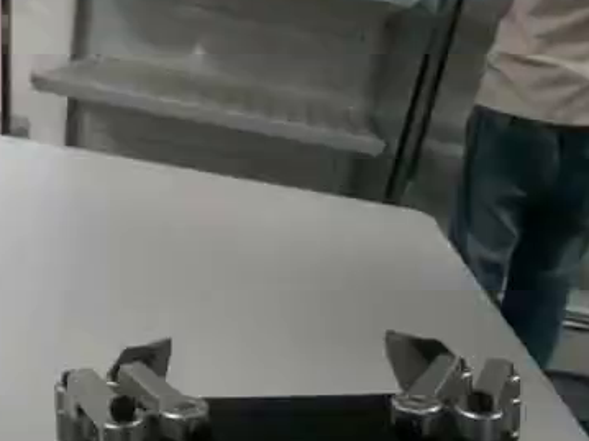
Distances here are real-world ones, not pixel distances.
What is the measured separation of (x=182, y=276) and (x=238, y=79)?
133.3 centimetres

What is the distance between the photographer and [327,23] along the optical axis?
1.630m

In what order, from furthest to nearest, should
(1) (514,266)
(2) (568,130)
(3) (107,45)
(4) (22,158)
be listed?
(3) (107,45), (1) (514,266), (2) (568,130), (4) (22,158)

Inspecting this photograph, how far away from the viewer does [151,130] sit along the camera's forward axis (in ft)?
5.646

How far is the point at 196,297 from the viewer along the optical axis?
0.422 m

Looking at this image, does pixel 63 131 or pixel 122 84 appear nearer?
pixel 122 84

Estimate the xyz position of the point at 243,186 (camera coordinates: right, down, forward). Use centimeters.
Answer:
(-6.5, -4.3, 68.5)

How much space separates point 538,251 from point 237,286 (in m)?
1.014

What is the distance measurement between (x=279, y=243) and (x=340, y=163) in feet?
4.050

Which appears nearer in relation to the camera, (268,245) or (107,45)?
(268,245)

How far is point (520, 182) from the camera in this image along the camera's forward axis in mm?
1181

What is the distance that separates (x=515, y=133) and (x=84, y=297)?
1.007 metres

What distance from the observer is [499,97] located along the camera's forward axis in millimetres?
1159

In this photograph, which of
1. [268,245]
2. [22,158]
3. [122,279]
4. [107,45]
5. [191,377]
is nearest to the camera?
[191,377]

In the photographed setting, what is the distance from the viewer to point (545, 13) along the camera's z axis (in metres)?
1.066

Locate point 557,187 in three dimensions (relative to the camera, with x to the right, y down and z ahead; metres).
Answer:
(0.560, -0.069, 1.187)

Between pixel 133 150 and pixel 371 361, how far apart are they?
1508mm

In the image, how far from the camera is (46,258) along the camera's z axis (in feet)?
1.405

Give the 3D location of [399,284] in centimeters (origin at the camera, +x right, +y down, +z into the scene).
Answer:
(9.9, 6.1, 51.9)

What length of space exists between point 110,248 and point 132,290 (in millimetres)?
74

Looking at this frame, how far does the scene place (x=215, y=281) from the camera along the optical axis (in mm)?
451

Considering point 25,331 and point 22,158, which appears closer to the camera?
point 25,331

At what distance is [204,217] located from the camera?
57.2cm
